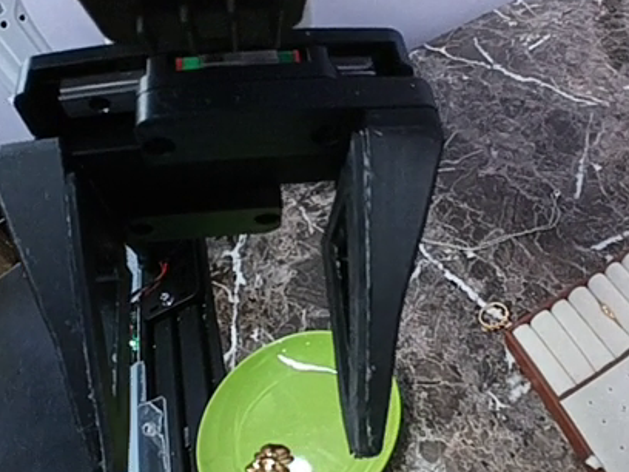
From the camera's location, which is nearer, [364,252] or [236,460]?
[364,252]

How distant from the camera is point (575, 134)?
44.1 centimetres

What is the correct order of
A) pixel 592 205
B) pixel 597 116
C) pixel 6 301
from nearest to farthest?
pixel 592 205 < pixel 597 116 < pixel 6 301

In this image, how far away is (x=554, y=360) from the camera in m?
0.289

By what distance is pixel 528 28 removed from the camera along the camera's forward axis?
601 mm

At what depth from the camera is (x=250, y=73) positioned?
119mm

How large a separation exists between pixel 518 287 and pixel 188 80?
0.311 m

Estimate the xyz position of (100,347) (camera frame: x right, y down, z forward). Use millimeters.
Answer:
(-46, 24, 106)

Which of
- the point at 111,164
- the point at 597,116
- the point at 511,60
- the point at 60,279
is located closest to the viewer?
the point at 60,279

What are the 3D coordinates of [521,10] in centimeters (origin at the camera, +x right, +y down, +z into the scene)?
(28.6, -30.5, 64.1)

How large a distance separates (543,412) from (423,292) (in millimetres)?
136

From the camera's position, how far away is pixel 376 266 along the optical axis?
11.3 cm

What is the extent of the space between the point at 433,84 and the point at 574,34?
188 mm

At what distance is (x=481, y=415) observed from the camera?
30.7 cm

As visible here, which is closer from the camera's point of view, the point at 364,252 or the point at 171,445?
the point at 364,252

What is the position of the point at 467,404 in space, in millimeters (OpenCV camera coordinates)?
(100, 106, 316)

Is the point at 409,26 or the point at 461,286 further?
the point at 409,26

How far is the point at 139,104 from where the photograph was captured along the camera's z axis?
11.4 cm

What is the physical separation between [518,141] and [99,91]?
42.9 cm

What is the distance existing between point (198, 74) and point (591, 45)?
56.3 centimetres

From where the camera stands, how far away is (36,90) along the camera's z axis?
11.7 centimetres

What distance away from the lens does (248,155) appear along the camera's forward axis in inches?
5.11

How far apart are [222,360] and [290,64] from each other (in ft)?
1.146
